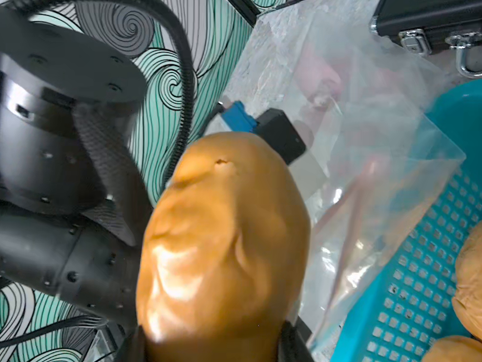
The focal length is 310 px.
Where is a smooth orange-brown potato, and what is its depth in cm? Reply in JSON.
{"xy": [229, 228], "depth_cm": 8.4}
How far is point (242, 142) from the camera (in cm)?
9.4
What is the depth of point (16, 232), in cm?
15.2
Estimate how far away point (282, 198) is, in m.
0.09
